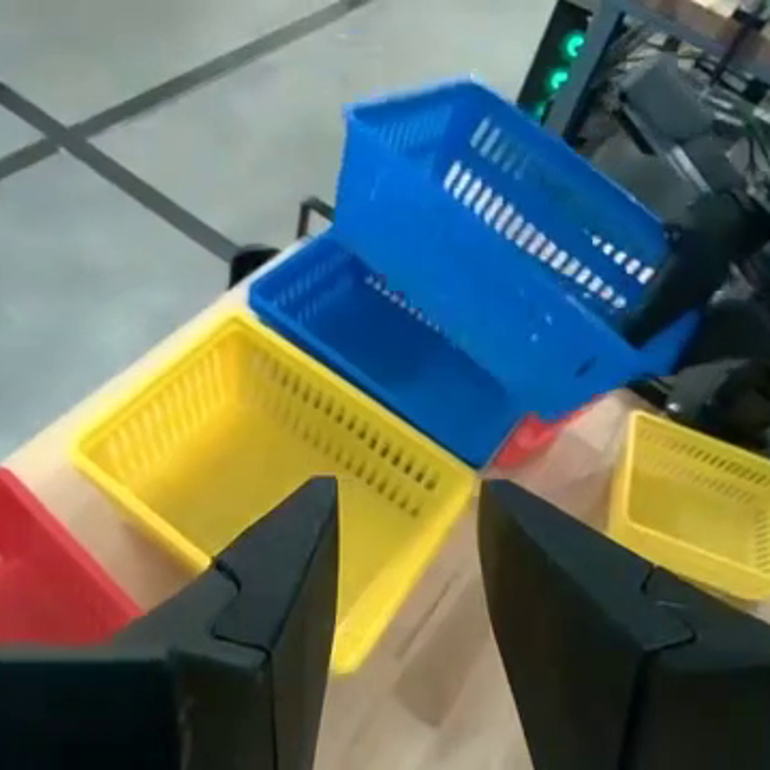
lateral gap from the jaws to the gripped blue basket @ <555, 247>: Right 0.101 meters.
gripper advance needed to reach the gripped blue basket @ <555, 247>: 0.304 meters.
